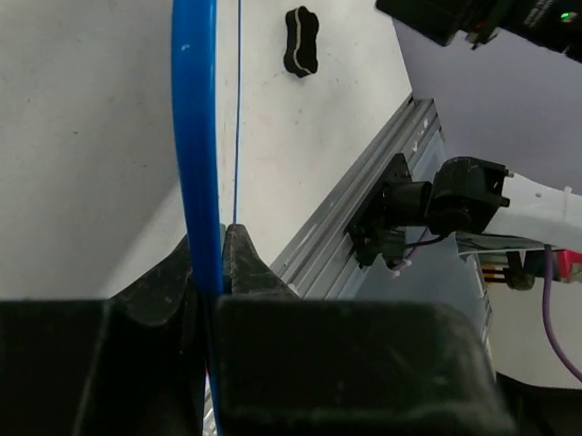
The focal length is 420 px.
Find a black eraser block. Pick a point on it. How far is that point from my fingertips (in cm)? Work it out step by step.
Where the fingertips would meet: pixel (220, 233), depth: about 14.9 cm
Black eraser block: pixel (301, 60), depth: about 44.6 cm
Ahead = object depth - fingertip depth = 44.6 - 14.9 = 29.7 cm
Right of the fingertips: about 7.6 cm
Down from the fingertips: about -15.1 cm
Total distance = sqrt(ahead^2 + right^2 + down^2) = sqrt(29.7^2 + 7.6^2 + (-15.1)^2) = 34.2 cm
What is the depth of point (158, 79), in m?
0.330
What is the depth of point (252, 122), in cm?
40.9
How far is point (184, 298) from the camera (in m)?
0.082
